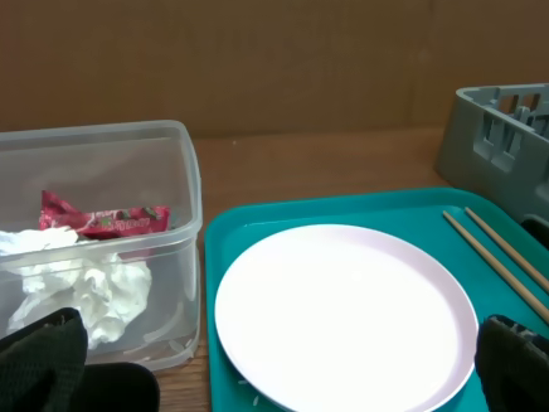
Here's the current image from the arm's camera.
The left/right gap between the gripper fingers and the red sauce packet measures 152 mm left.
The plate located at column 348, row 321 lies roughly 223 mm from the fingertips.
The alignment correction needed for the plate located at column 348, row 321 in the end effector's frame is 48 mm right and 151 mm down.
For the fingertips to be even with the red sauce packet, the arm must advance 222 mm.
